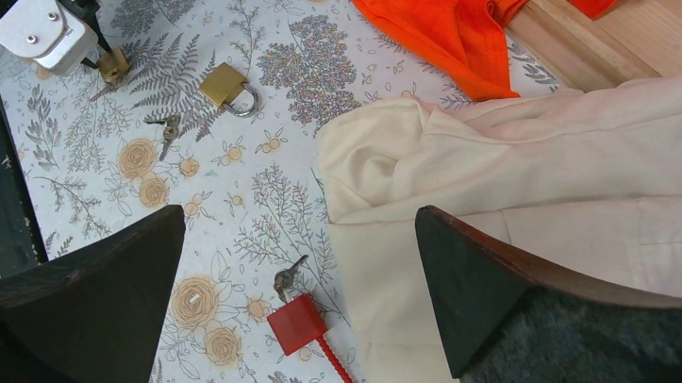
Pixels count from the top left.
Which direction, left or right, aligns the end effector with the small key at (x=285, y=275)? left
side-to-side offset of the beige garment at (x=563, y=170) from fingertips
In centimetres, please. Use signs: + is right. 15
